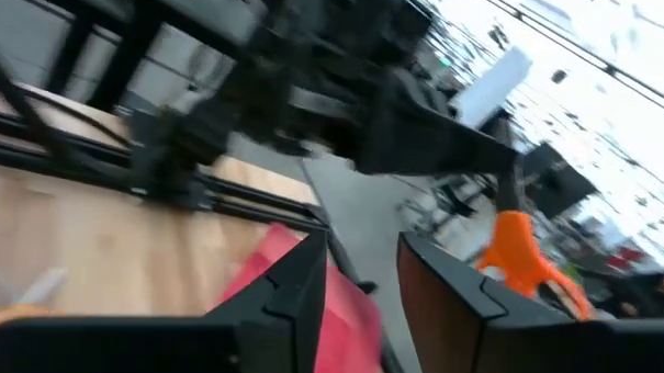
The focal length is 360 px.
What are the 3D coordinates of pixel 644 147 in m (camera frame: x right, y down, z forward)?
(3.325, -0.414, 3.781)

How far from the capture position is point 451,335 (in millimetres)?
69

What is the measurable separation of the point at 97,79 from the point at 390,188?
3.767 m

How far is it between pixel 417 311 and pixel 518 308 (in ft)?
0.095

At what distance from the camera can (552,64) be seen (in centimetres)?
428.7

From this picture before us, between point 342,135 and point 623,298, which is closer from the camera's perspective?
point 342,135

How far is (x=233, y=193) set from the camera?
68.3 centimetres

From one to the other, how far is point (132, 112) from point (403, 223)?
3.457 m

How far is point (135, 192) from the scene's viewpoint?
0.522m

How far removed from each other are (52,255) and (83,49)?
3.538ft

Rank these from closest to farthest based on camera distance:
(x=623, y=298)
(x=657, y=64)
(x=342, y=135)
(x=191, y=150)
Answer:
(x=342, y=135) → (x=191, y=150) → (x=623, y=298) → (x=657, y=64)

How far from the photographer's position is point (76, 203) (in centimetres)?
45.7

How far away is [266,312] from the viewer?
0.060 meters

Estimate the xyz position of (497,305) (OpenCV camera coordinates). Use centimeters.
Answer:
(2.9, 2.1, 6.2)

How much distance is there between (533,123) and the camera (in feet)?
14.671

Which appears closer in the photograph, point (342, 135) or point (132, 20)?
point (342, 135)

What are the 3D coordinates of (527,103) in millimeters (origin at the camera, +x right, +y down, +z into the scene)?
(2477, -1049, 4507)

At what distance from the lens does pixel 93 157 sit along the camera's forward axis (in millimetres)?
520

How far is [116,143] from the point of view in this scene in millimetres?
573

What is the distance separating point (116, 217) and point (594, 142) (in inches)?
193.15

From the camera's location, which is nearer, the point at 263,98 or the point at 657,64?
the point at 263,98

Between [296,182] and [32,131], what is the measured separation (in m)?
0.563

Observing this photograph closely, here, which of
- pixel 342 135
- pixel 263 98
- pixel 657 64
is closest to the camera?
pixel 263 98
